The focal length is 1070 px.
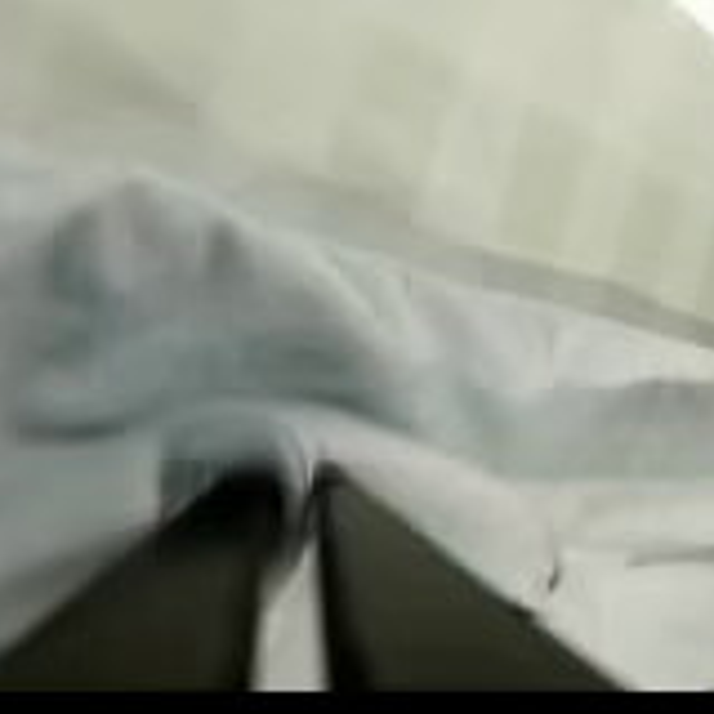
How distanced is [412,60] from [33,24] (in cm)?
10.8

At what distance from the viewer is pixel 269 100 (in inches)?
9.39

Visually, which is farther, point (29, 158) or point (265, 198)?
point (265, 198)

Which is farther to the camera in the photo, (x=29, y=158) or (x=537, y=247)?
(x=537, y=247)

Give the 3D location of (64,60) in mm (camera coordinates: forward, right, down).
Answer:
(198, -55, -56)

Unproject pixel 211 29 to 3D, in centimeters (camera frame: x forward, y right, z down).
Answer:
(22.1, -3.0, -6.8)

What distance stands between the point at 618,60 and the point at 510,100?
0.180 ft

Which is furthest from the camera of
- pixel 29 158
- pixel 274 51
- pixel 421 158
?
pixel 421 158

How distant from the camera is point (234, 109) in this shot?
232mm

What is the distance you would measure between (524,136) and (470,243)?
36 mm

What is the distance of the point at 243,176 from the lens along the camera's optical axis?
9.40 inches

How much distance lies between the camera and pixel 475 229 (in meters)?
0.311

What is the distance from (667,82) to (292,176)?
0.568 ft

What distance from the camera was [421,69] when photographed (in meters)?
0.273

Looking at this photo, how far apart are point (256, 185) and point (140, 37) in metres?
0.046

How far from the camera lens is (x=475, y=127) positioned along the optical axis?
0.297 metres

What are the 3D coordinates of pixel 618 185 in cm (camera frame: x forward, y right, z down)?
(36.4, 8.8, -5.8)

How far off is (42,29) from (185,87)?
0.035m

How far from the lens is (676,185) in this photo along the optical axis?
39.5cm

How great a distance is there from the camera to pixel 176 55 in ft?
0.710

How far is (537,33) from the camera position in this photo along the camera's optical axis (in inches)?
11.92

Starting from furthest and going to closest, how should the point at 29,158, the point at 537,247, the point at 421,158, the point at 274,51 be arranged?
the point at 537,247
the point at 421,158
the point at 274,51
the point at 29,158
